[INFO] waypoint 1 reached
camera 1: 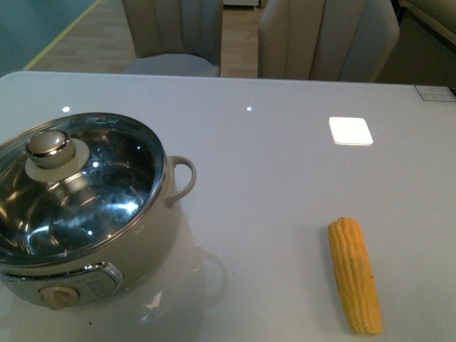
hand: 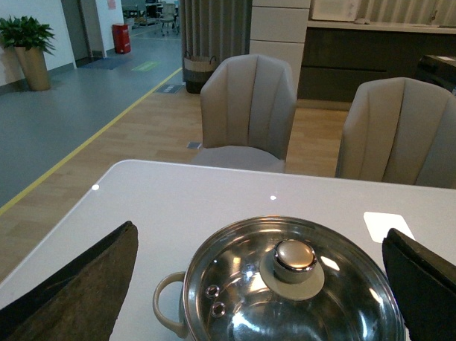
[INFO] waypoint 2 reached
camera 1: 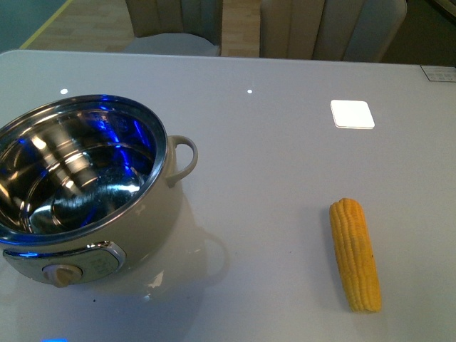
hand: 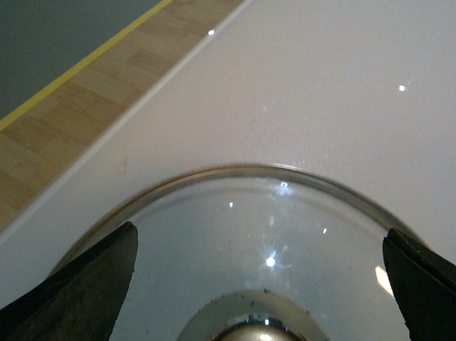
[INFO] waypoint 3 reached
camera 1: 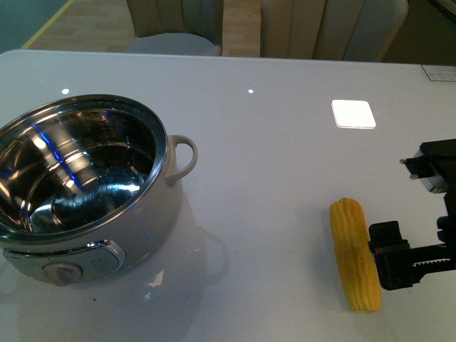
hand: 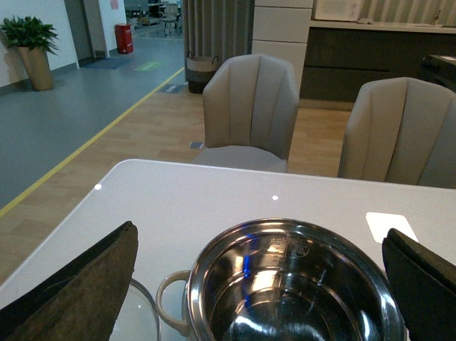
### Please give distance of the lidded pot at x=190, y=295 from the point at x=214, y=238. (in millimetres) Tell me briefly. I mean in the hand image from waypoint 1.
Best guess: 83 millimetres.

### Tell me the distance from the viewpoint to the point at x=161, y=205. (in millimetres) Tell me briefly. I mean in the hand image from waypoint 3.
It's 696 millimetres away.

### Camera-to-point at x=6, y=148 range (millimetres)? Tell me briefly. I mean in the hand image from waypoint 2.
The point at x=6, y=148 sits about 1173 millimetres away.

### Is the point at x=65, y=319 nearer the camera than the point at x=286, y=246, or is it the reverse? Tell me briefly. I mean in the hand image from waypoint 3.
The point at x=65, y=319 is in front.

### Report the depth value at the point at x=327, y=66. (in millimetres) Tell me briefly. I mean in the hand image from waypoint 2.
Looks like 282 millimetres.

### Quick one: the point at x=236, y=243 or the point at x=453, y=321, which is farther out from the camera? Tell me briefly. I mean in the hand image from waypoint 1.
The point at x=236, y=243 is deeper.

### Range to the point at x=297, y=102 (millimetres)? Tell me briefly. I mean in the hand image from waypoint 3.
It's 1350 millimetres away.

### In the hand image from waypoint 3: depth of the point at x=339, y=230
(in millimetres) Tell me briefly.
Looks like 635 millimetres.

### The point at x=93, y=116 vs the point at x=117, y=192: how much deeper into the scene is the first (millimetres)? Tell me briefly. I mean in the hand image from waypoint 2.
1060 millimetres.

